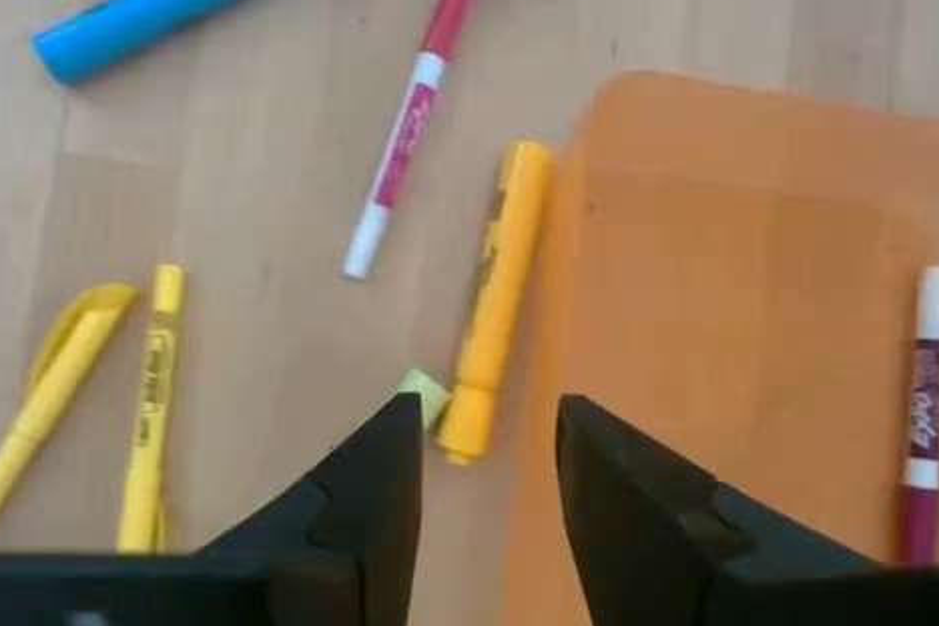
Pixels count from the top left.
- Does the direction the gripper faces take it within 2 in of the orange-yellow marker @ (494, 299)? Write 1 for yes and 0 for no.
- 1
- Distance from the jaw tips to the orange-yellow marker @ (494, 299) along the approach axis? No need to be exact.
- Approximately 5 in.
